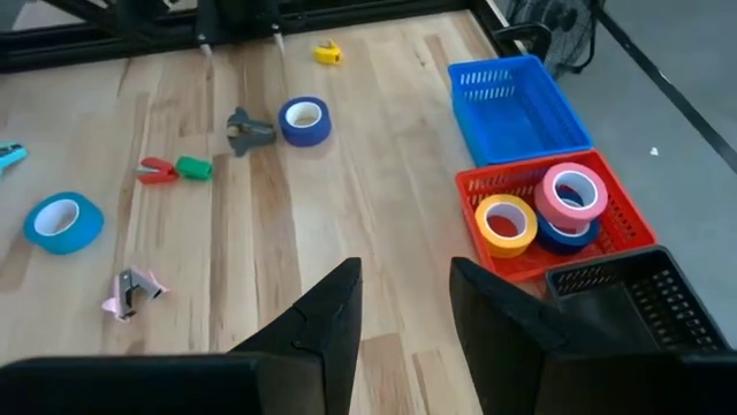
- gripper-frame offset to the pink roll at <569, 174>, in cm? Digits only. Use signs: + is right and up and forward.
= [+18.0, -4.2, +25.7]
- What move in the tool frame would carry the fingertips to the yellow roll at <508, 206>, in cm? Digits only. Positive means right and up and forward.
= [+12.5, -7.7, +25.9]
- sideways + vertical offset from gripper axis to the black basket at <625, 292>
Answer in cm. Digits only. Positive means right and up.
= [+22.6, -14.1]
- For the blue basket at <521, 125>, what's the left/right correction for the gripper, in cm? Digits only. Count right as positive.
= +17.3
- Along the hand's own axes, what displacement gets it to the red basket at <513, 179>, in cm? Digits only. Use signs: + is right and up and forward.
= [+13.0, -5.1, +27.0]
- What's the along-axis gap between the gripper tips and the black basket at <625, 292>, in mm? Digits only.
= 202
